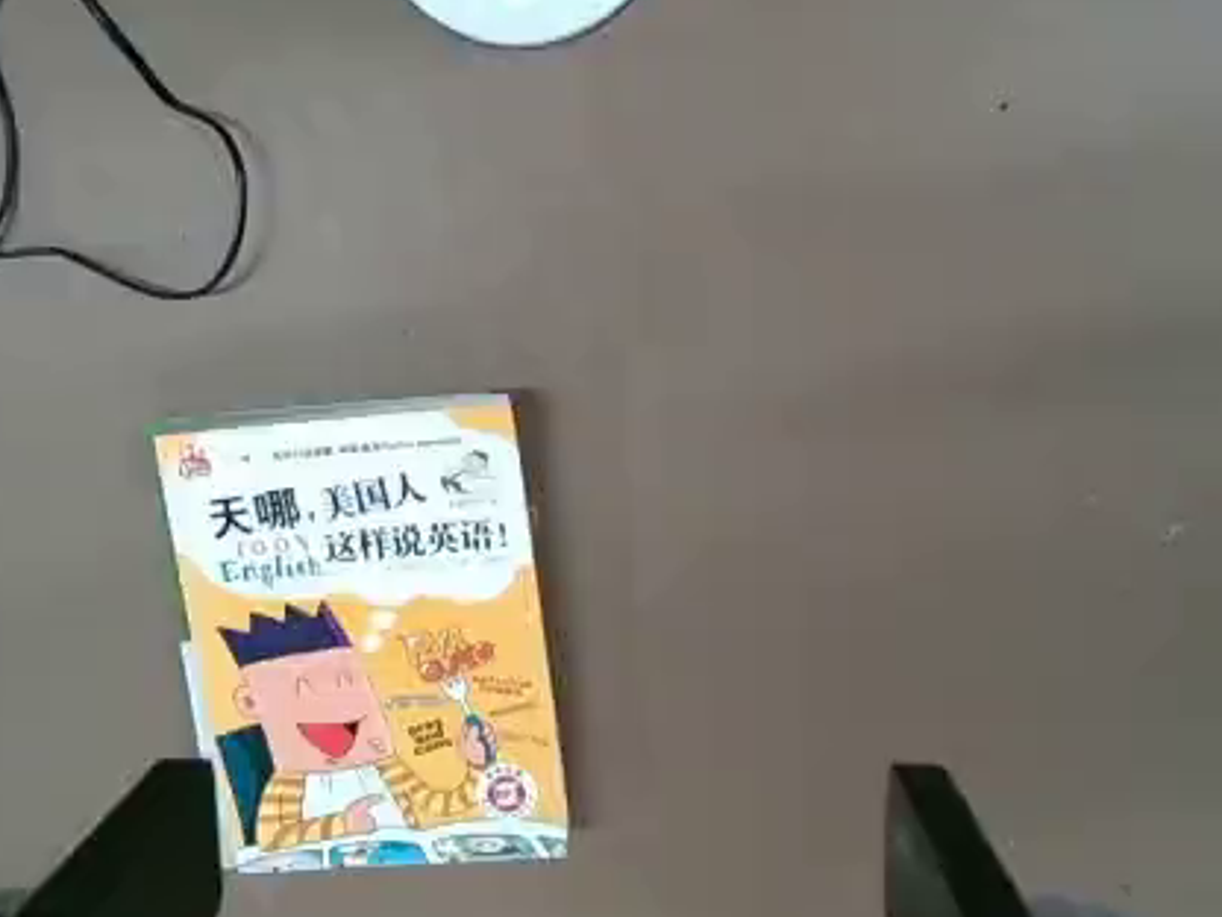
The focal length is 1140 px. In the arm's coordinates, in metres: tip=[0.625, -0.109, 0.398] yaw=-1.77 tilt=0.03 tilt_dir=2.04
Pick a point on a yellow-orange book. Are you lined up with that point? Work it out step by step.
Yellow-orange book: pixel (356, 556)
Going straight down, the gripper lands at: (638, 391)
Error right in the picture ~ -0.137 m
Error up in the picture ~ -0.080 m
Picture right, in the arm's axes = (cos(yaw), sin(yaw)) = (cos(-1.77), sin(-1.77)) = (-0.198, -0.980)
Picture up, in the arm's axes = (-sin(yaw), cos(yaw)) = (0.980, -0.198)
Move = error right * picture right + error up * picture up = -0.137 * (-0.198, -0.980) + (-0.080) * (0.980, -0.198) = (-0.051, 0.150) m
Goal = tip + move = (0.625, -0.109) + (-0.051, 0.150) = (0.574, 0.041) m
Distance to move = sqrt((-0.051)**2 + 0.150**2) = 0.158 m
Lined up (within 0.02 m)? 0.158 >= 0.02, so no
